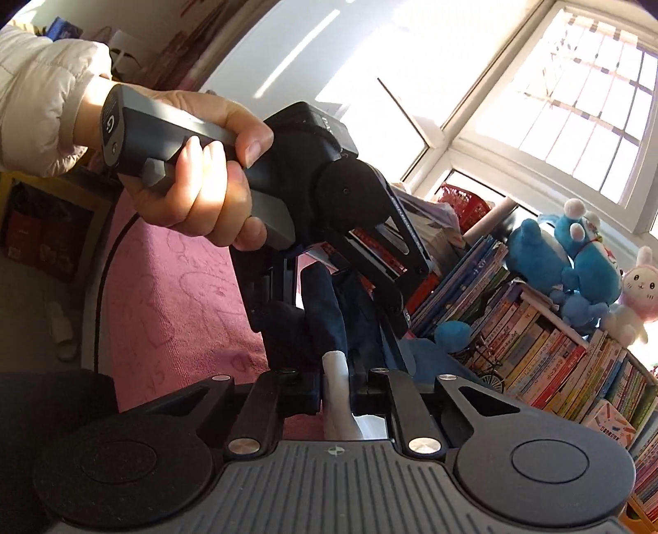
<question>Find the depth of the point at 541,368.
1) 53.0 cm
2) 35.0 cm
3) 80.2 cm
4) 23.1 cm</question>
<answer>1</answer>
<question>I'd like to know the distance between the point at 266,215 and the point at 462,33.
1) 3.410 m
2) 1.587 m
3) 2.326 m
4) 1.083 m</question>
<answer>4</answer>
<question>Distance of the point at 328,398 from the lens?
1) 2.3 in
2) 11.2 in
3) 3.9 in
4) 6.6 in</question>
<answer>3</answer>
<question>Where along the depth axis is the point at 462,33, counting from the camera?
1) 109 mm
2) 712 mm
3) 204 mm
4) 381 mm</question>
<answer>2</answer>
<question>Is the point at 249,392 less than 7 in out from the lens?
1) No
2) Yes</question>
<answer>2</answer>
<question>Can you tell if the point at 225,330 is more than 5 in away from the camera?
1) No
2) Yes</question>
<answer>2</answer>
